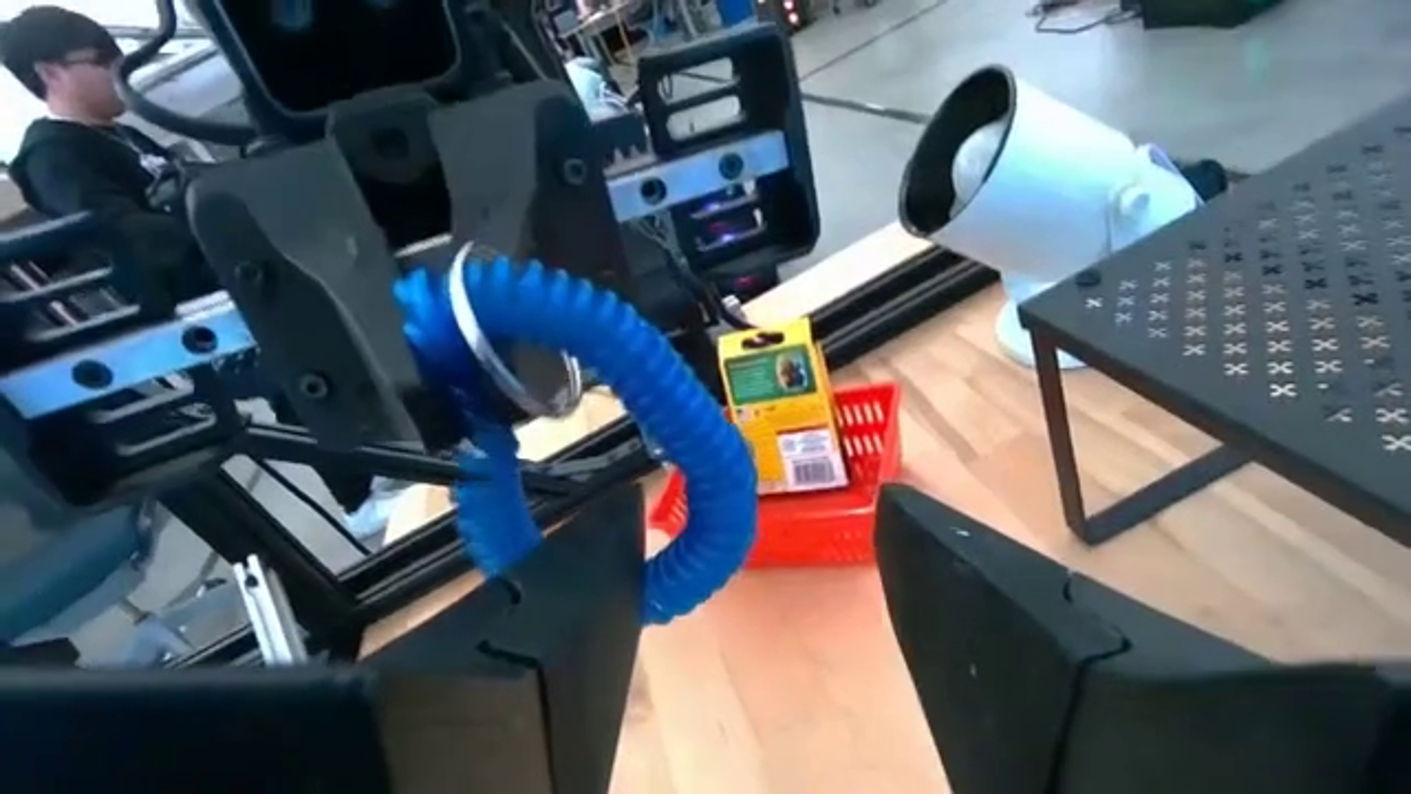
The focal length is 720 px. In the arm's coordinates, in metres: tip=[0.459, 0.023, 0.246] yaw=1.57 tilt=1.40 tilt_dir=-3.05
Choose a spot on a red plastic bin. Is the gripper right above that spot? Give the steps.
Red plastic bin: pixel (812, 532)
Going straight down, the gripper lands at: (771, 515)
Error right in the image ≈ -0.046 m, after correcting for the viewing angle (in raw pixels, the point is right of the landing spot)
Error up in the image ≈ 0.231 m, after correcting for the viewing angle (in raw pixels, the point is below the landing spot)
Image right, in the arm's axes = (cos(yaw), sin(yaw)) = (cos(1.57), sin(1.57)) = (0.001, 1.000)
Image up, in the arm's axes = (-sin(yaw), cos(yaw)) = (-1.000, 0.001)
Move = error right × image right + error up × image up = -0.046 × (0.001, 1.000) + 0.231 × (-1.000, 0.001) = (-0.231, -0.046) m
Goal = tip + move = (0.459, 0.023) + (-0.231, -0.046) = (0.228, -0.023) m
Length of the move = √((-0.231)² + (-0.046)²) = 0.236 m
Lined up (within 0.02 m)? 0.236 ≥ 0.02, so no
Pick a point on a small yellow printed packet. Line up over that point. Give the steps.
Small yellow printed packet: pixel (785, 406)
Going straight down, the gripper lands at: (771, 515)
Error right in the image ≈ -0.042 m
Error up in the image ≈ 0.325 m
Image right, in the arm's axes = (cos(yaw), sin(yaw)) = (cos(1.57), sin(1.57)) = (0.001, 1.000)
Image up, in the arm's axes = (-sin(yaw), cos(yaw)) = (-1.000, 0.001)
Move = error right × image right + error up × image up = -0.042 × (0.001, 1.000) + 0.325 × (-1.000, 0.001) = (-0.325, -0.042) m
Goal = tip + move = (0.459, 0.023) + (-0.325, -0.042) = (0.134, -0.019) m
Length of the move = √((-0.325)² + (-0.042)²) = 0.328 m
Lined up before the move (within 0.02 m)? 0.328 ≥ 0.02, so no
